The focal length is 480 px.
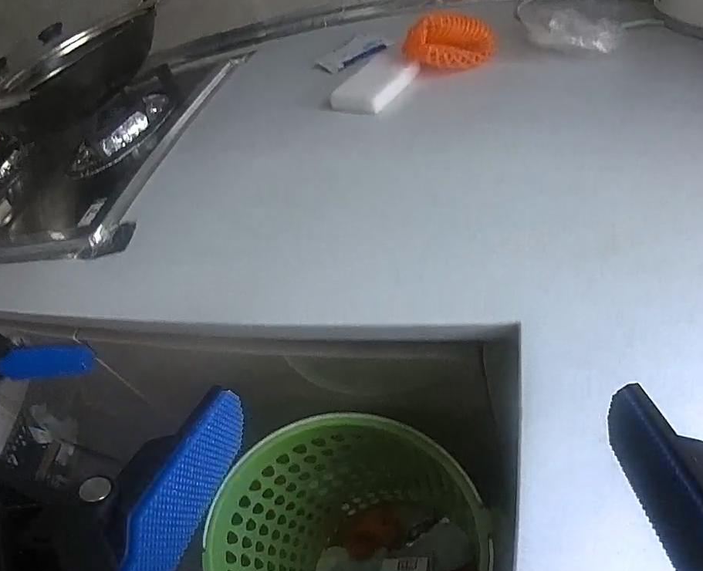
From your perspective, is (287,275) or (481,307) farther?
(287,275)

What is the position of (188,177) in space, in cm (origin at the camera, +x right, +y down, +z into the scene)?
(-18.5, -11.8, 50.2)

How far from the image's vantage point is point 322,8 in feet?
2.278

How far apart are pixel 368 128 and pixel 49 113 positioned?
1.437 ft

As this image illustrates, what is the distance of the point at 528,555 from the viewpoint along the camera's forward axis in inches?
7.46

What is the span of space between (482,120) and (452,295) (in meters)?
0.203

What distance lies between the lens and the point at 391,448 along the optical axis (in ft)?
1.505

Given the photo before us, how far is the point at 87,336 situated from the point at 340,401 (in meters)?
0.293

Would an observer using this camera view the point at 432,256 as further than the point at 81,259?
No

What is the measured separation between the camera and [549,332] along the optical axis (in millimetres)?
261

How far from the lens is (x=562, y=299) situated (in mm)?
272

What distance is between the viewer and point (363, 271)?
335mm

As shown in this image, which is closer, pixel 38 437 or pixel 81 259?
pixel 81 259

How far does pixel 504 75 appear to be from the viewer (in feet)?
1.498

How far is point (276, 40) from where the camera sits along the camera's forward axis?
2.395 ft

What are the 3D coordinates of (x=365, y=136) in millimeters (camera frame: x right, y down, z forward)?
(11, -145, 448)

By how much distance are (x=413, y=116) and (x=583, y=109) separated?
0.546 ft

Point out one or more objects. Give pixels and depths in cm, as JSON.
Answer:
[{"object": "counter", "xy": [503, 216], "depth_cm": 32.9}]
